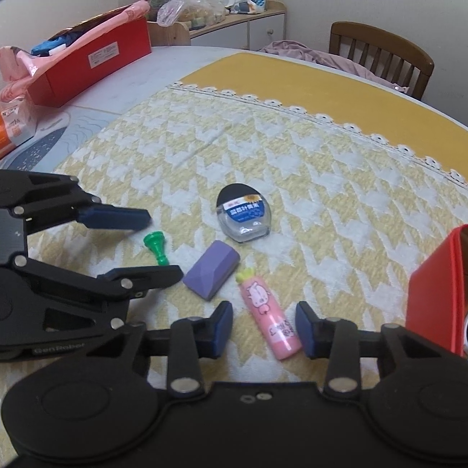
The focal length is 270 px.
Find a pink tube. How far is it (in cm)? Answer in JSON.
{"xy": [268, 319], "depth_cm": 15.2}
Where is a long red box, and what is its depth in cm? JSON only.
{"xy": [90, 61], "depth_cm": 37.1}
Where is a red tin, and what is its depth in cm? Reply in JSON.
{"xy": [434, 298], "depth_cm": 13.4}
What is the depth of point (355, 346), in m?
0.08
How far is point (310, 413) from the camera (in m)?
0.05
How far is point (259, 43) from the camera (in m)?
0.77
